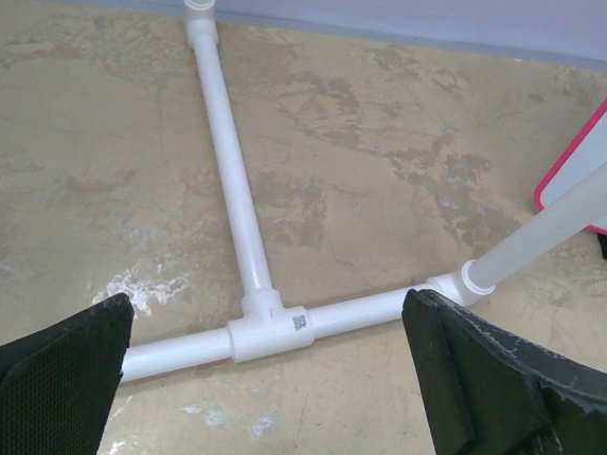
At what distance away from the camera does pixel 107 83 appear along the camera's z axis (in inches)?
18.68

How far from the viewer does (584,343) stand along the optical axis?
453 millimetres

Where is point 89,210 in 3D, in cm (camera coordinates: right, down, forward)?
(-19.4, -1.6, 41.0)

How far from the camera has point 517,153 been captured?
21.68 inches

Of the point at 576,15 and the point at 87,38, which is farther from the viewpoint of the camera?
the point at 576,15

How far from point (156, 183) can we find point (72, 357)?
35.4 centimetres

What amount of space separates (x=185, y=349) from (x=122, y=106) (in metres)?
0.267

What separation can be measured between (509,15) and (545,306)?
0.405 m

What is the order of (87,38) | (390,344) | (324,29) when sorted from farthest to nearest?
(324,29) > (87,38) > (390,344)

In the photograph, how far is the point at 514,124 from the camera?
57.3 centimetres

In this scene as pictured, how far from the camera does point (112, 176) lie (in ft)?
1.406

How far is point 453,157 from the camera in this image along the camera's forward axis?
20.76 inches

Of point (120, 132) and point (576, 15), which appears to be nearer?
point (120, 132)

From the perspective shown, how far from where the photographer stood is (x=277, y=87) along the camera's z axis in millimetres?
520

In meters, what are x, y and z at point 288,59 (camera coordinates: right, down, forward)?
(-0.018, -0.201, 0.543)

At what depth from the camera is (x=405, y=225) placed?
0.471 m

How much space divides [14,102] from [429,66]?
0.481 meters

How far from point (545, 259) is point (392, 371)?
0.222 m

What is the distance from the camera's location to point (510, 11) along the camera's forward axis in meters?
0.612

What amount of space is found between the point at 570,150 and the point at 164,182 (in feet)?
1.309

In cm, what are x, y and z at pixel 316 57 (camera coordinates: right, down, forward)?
(1.5, -20.8, 55.4)

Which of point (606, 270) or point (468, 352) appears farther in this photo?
point (606, 270)

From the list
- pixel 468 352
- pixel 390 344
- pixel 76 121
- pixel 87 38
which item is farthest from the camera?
pixel 87 38
